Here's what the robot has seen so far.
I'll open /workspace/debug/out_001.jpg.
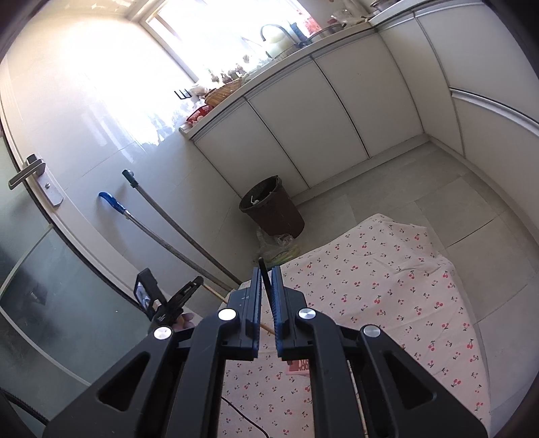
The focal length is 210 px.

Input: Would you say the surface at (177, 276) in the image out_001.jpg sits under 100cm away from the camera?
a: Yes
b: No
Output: a: Yes
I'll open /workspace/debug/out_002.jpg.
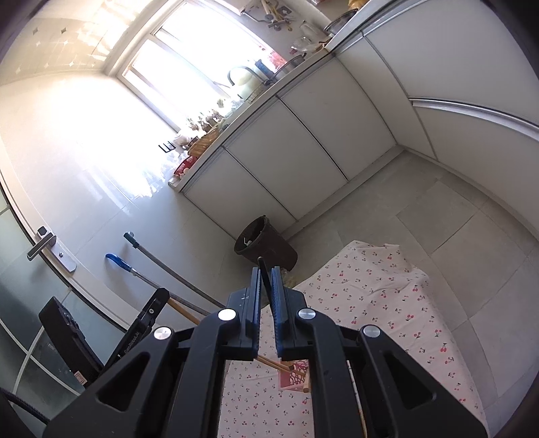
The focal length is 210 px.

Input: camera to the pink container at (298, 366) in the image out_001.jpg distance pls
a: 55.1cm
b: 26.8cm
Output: b: 26.8cm
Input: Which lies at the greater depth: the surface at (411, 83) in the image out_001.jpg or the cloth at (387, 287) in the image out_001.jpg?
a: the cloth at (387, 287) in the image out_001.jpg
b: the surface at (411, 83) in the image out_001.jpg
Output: b: the surface at (411, 83) in the image out_001.jpg
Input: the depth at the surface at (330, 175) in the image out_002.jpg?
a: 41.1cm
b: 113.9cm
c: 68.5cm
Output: b: 113.9cm
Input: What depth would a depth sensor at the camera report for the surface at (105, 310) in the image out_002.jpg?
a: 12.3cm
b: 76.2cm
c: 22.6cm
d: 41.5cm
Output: d: 41.5cm
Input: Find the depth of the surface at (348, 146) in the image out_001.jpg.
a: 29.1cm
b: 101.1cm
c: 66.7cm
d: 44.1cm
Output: b: 101.1cm
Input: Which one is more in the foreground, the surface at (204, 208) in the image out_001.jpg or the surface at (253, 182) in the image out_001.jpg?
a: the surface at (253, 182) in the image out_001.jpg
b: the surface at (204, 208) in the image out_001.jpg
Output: b: the surface at (204, 208) in the image out_001.jpg
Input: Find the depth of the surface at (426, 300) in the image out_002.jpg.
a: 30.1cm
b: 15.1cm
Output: a: 30.1cm
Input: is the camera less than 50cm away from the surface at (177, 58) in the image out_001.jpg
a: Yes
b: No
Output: b: No
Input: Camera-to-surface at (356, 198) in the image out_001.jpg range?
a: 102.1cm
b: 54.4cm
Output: a: 102.1cm
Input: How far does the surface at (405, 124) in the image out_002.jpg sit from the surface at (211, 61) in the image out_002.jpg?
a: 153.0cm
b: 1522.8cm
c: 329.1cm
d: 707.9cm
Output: a: 153.0cm
